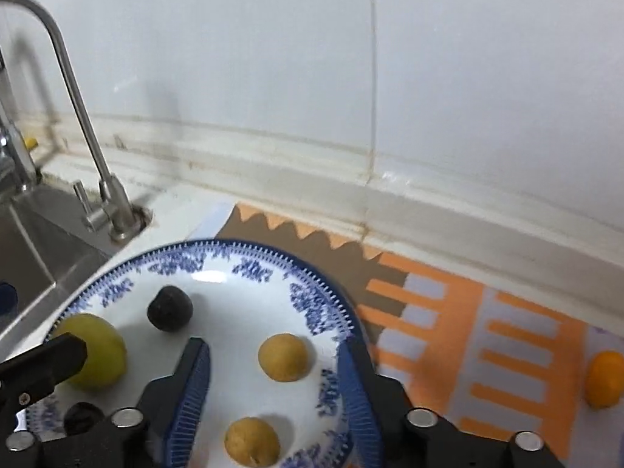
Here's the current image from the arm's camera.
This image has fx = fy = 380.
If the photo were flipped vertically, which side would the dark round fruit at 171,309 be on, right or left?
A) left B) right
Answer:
A)
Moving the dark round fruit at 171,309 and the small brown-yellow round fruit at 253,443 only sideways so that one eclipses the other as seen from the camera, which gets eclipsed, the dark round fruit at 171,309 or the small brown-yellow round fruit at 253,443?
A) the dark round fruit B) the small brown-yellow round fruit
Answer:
A)
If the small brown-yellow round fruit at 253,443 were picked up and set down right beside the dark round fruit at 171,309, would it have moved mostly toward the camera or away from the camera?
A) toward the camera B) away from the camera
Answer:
B)
